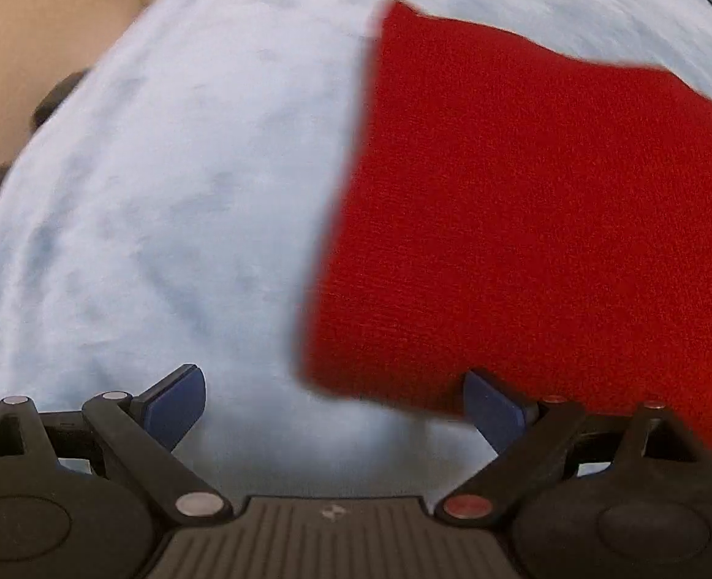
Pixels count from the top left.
Depth-wise, of the red knit cloth seen at 564,232 and the pale blue bed cover seen at 165,171, the nearer is the red knit cloth.
The z-distance from the camera to the point at 201,450 is 18 cm.
The camera is separated from the point at 130,452 by 7 cm.
As far as I can tell, the point at 320,213 is 23 cm from the camera.
From the viewpoint of this photo, the point at 244,346 is 20 cm away.
From the viewpoint of this photo, the point at 170,215 is 22 cm away.
